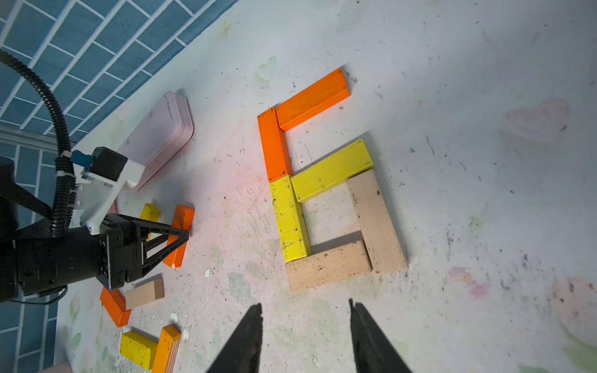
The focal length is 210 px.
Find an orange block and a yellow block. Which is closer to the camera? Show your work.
Orange block: pixel (328, 91), depth ≈ 23.7 cm
Yellow block: pixel (351, 161), depth ≈ 21.5 cm
Comparison: 21.5 < 23.7
Closer: yellow block
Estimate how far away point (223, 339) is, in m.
0.279
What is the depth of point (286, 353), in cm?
23.6
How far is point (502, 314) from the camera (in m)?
0.159
